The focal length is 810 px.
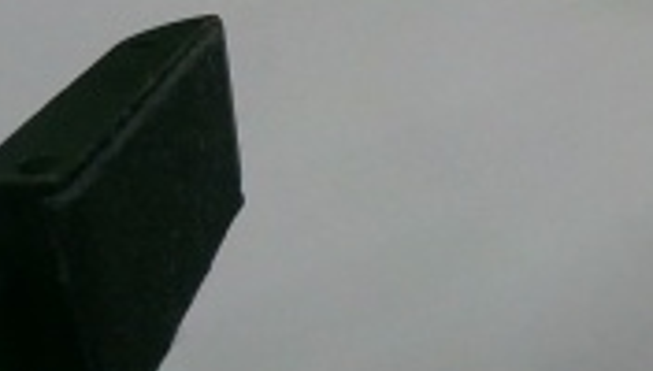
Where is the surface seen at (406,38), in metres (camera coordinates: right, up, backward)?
(0.028, 0.050, -0.274)

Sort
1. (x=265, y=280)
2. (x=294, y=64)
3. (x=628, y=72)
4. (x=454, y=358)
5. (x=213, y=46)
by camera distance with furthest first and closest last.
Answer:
(x=294, y=64) → (x=628, y=72) → (x=265, y=280) → (x=454, y=358) → (x=213, y=46)

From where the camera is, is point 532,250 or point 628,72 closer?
point 532,250

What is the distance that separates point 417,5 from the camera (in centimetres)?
28.5

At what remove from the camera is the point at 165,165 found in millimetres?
86

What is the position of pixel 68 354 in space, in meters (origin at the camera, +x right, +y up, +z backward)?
(-0.022, -0.014, -0.077)

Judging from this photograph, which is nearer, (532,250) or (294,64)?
(532,250)

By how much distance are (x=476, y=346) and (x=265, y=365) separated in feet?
0.163

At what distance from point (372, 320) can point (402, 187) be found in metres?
0.043

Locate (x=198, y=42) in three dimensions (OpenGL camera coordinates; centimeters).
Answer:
(-1.4, 1.6, -9.4)

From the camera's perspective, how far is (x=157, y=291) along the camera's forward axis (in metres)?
0.086

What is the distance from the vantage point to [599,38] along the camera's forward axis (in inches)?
10.33

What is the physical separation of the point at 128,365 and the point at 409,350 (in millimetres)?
123

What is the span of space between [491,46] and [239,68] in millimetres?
84

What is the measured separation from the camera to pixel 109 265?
0.077 m

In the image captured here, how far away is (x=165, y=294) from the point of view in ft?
0.287

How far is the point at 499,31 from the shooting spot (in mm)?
270

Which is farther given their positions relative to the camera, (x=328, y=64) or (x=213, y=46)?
(x=328, y=64)

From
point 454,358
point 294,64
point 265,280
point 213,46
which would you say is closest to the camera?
point 213,46

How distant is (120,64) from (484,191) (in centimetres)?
15.0

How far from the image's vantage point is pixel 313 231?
223 mm

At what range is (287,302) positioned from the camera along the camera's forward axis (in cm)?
21.0
